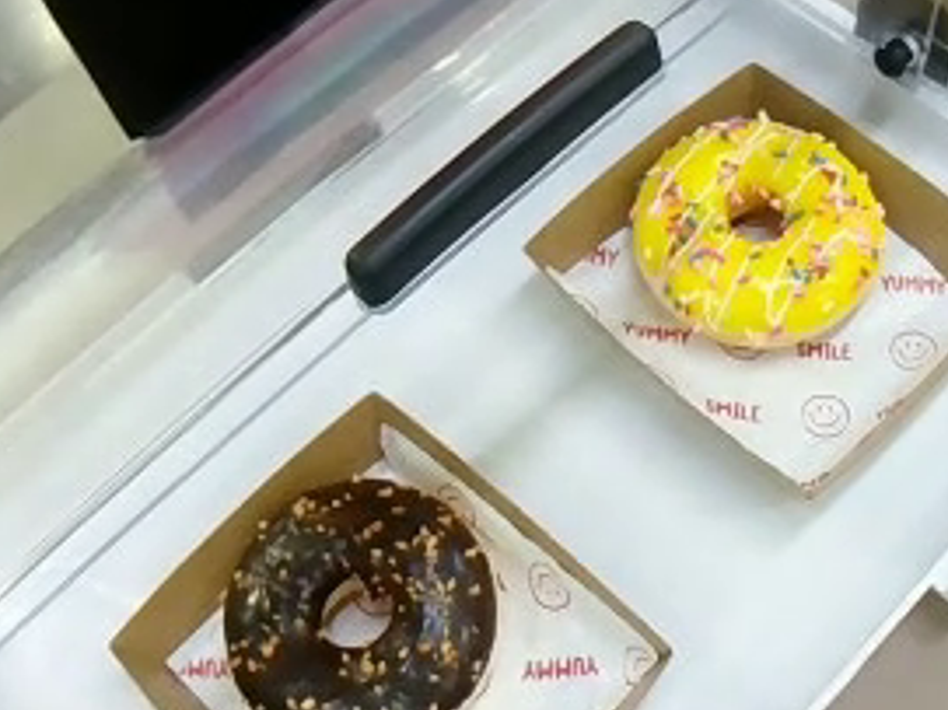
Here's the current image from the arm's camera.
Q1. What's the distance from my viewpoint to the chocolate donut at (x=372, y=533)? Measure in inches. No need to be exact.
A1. Approximately 16 in

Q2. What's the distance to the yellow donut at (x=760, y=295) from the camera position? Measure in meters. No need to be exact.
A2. Approximately 0.45 m

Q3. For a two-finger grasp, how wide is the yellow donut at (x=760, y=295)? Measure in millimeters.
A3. Approximately 90 mm

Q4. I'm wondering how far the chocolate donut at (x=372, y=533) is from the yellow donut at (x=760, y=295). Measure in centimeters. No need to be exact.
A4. Approximately 16 cm

